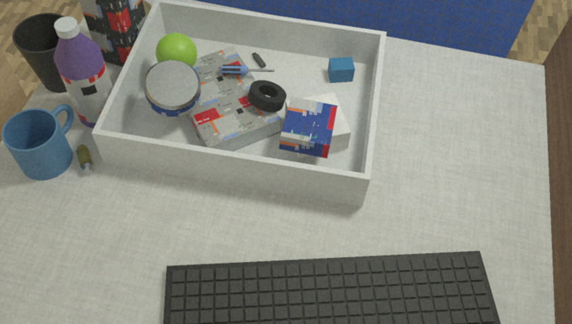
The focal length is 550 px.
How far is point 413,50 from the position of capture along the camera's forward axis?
1.015 m

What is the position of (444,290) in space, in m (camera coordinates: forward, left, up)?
(0.740, -0.212, -0.171)

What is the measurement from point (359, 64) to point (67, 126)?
0.500 m

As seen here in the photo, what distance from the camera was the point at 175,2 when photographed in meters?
0.956

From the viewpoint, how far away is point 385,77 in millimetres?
974

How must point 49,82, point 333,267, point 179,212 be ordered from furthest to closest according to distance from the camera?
1. point 49,82
2. point 179,212
3. point 333,267

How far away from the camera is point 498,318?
28.41 inches

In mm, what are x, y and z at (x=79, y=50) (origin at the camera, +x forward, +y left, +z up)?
(773, 287, 156)

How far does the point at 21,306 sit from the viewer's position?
2.373 feet

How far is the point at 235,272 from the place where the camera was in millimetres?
742

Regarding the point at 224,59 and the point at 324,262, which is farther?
the point at 224,59

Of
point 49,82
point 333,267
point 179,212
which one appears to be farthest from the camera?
point 49,82

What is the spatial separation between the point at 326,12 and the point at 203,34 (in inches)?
19.15

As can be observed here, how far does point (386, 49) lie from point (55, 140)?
58.6 cm

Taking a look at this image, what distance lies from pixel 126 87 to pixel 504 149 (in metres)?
0.610

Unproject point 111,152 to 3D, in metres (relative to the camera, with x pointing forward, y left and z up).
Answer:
(0.825, 0.259, 0.015)

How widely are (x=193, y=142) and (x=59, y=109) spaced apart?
203 millimetres

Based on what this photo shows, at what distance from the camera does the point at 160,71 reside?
83.8 cm

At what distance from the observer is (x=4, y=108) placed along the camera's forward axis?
4.663ft

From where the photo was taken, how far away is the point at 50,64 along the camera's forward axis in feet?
2.833

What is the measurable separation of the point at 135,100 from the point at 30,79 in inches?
43.55

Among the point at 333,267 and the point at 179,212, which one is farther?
the point at 179,212

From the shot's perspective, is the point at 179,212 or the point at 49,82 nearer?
the point at 179,212
